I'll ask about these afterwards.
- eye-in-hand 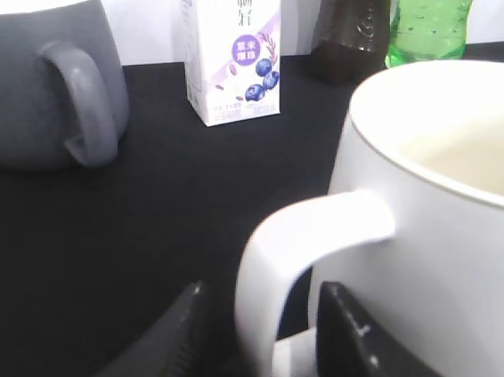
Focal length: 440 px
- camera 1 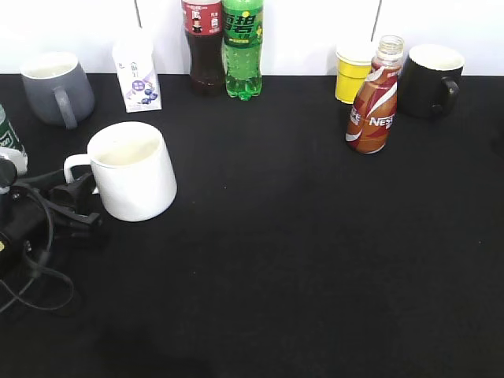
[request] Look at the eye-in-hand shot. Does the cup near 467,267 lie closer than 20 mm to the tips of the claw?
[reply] no
